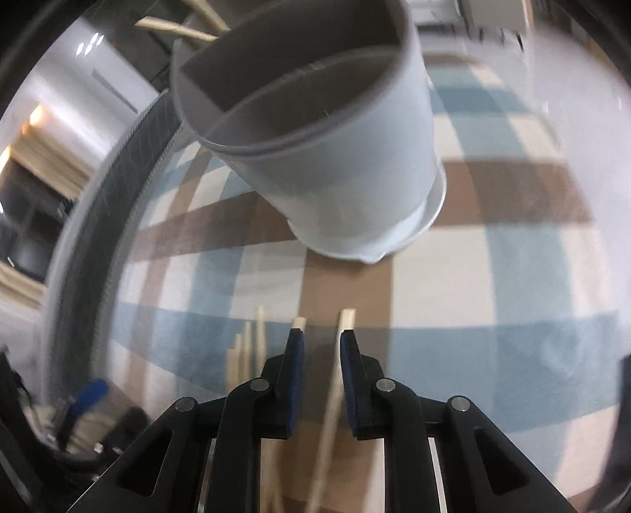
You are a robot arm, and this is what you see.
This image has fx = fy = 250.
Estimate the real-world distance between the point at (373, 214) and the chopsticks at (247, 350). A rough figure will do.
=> 5 inches.
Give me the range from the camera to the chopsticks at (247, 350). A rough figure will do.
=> 7 inches.
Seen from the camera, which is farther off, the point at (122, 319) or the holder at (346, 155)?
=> The point at (122, 319).
